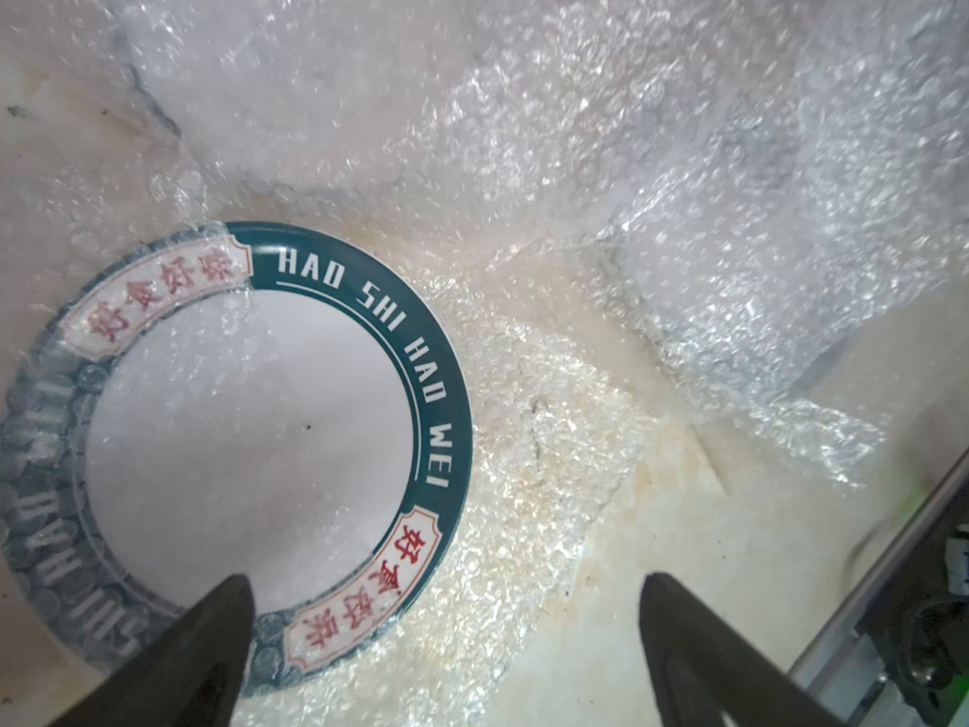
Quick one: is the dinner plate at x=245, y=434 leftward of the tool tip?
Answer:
yep
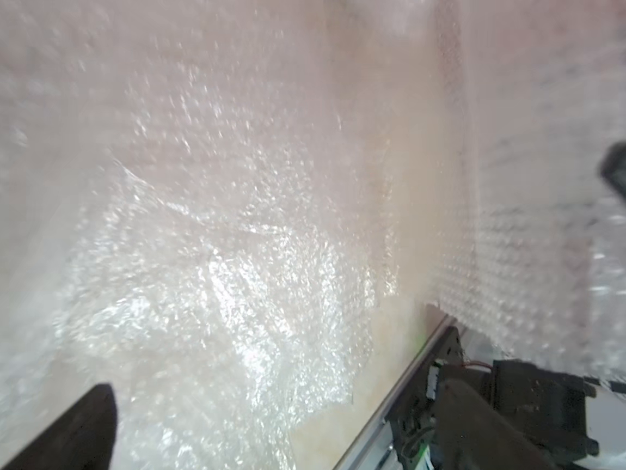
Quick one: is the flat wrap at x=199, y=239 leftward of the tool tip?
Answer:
yep
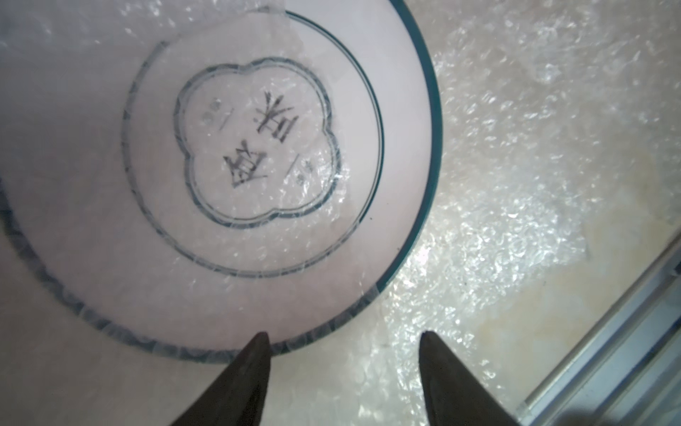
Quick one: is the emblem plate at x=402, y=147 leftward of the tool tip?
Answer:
nope
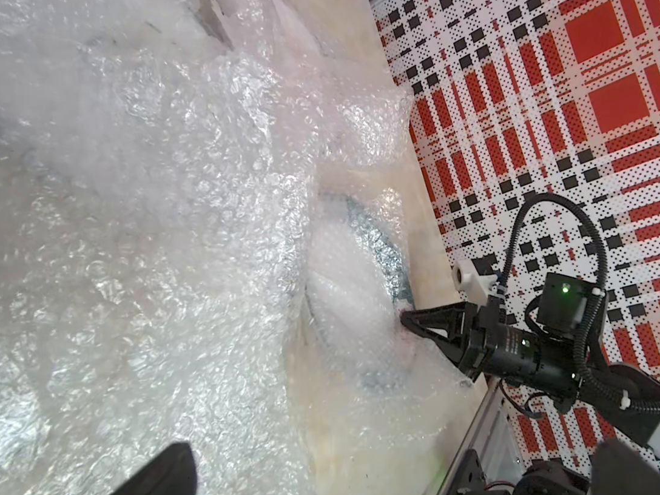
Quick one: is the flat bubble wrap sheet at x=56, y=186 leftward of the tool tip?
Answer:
yep
